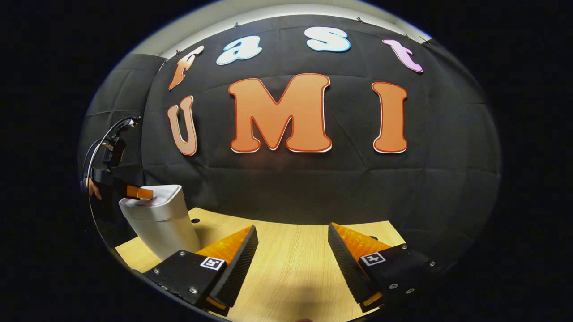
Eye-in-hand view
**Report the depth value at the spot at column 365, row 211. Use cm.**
Around 49.9 cm.

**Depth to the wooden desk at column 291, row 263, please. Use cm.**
The depth is 35.5 cm.

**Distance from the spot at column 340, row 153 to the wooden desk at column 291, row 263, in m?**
Somewhere around 0.438 m.

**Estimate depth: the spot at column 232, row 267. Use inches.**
Around 2.6 in.

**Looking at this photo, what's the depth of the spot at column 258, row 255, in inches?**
About 15.5 in.

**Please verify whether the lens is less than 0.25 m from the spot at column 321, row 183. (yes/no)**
no

